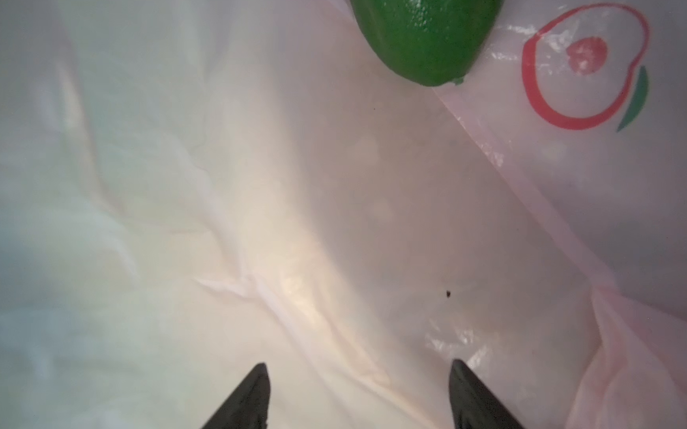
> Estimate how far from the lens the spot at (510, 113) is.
Measured from the camera, the spot at (510, 113) is 144 mm away.
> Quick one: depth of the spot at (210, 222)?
The z-distance from the camera to the spot at (210, 222) is 199 mm.
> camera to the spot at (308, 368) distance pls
Seen from the camera, the spot at (308, 368) lies at a depth of 185 mm.
